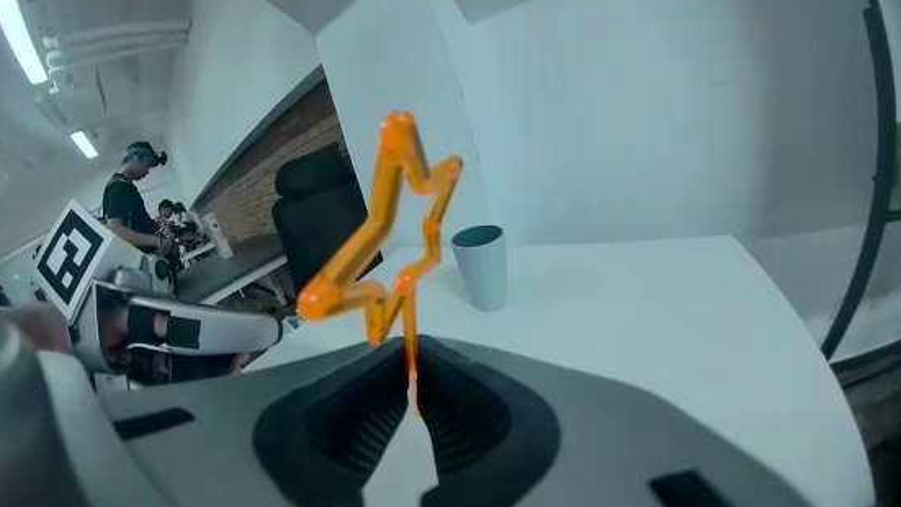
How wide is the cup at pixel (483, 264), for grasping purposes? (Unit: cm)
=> 6 cm
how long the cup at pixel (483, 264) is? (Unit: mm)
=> 130 mm
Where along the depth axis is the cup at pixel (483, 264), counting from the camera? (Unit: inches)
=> 13 in
